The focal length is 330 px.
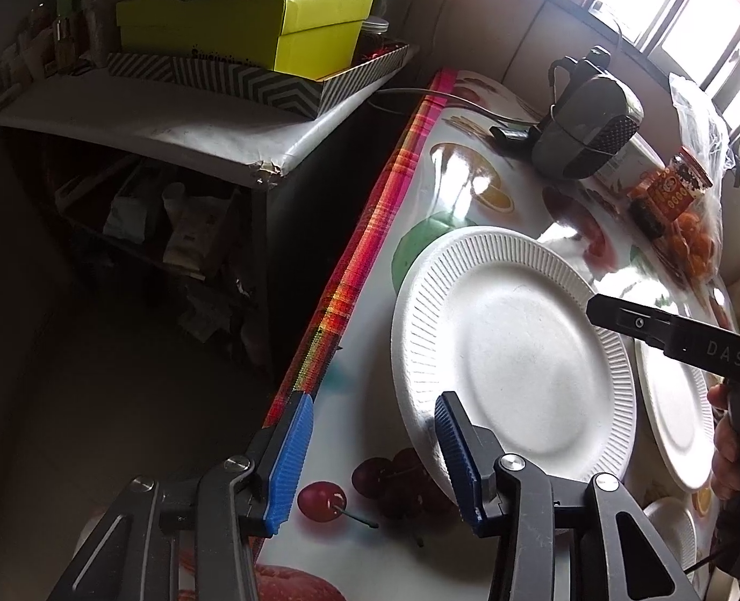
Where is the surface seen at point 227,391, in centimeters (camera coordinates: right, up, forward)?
(-31.5, -19.7, 66.3)

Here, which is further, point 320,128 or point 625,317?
point 320,128

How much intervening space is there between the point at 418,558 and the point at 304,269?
16.42 inches

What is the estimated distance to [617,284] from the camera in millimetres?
238

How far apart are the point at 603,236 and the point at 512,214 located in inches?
5.19

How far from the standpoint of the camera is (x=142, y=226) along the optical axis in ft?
1.346

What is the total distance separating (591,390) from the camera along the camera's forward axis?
6.57 inches

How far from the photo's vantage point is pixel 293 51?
0.215m

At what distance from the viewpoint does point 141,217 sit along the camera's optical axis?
0.405 metres

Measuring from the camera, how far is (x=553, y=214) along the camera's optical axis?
255 millimetres

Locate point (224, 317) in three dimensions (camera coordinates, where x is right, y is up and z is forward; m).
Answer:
(-0.300, -0.032, 0.640)

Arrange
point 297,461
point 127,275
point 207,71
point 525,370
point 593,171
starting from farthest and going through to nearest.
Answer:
point 127,275, point 593,171, point 207,71, point 525,370, point 297,461

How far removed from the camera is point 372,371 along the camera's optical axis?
147mm

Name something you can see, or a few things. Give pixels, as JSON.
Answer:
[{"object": "small white dish", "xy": [674, 530]}]

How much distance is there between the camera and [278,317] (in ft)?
1.522

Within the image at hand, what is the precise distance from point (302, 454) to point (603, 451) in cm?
16.6

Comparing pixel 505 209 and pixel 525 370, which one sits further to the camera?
pixel 505 209

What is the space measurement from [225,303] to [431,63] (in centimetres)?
59.7
